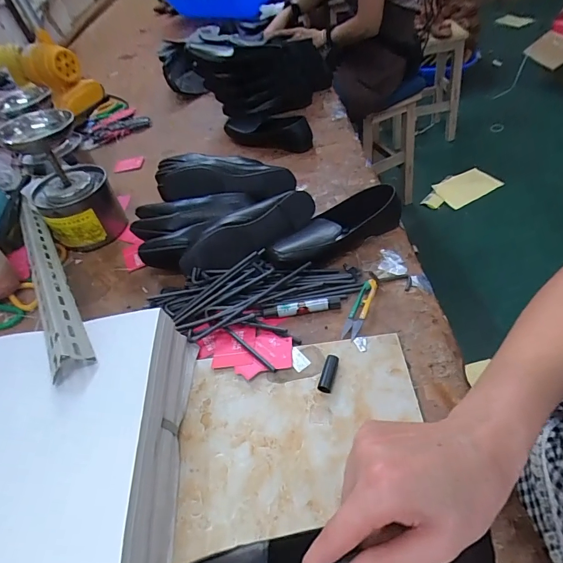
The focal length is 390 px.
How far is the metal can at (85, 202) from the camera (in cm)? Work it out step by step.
Edges: (65, 169), (101, 246)
True size ≈ 16.8 cm
Size in the image = sqrt((101 - 65)^2 + (246 - 169)^2) = 85 px
Distance from the camera = focal length * true size / size in the image = 390 * 16.8 / 85 = 77.1 cm
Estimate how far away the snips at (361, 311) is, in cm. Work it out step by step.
Edges: (371, 276), (344, 338)
True size ≈ 9.1 cm
Size in the image = sqrt((371 - 344)^2 + (338 - 276)^2) = 68 px
Distance from the camera = focal length * true size / size in the image = 390 * 9.1 / 68 = 52.2 cm
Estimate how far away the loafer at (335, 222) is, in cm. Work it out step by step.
Edges: (270, 260), (399, 198)
True size ≈ 22.7 cm
Size in the image = sqrt((399 - 270)^2 + (260 - 198)^2) = 143 px
Distance from the camera = focal length * true size / size in the image = 390 * 22.7 / 143 = 61.9 cm
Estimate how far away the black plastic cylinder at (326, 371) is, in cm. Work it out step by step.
Edges: (334, 355), (323, 392)
True size ≈ 4.7 cm
Size in the image = sqrt((334 - 323)^2 + (392 - 355)^2) = 39 px
Distance from the camera = focal length * true size / size in the image = 390 * 4.7 / 39 = 47.0 cm
